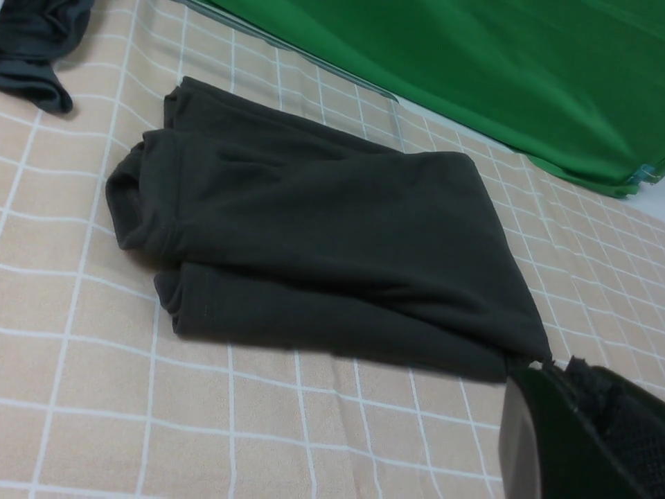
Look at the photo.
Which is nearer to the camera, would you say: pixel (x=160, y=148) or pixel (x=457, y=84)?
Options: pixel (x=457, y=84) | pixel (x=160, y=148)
pixel (x=160, y=148)
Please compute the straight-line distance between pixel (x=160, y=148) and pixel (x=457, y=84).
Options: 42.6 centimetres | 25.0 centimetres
42.6 centimetres
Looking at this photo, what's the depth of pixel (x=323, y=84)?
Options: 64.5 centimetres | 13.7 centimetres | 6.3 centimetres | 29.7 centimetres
64.5 centimetres
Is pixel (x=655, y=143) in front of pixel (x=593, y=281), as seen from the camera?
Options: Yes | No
No
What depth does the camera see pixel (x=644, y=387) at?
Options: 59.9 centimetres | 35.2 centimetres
59.9 centimetres
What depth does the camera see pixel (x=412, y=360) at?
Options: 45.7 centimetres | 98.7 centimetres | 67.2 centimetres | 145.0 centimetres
45.7 centimetres
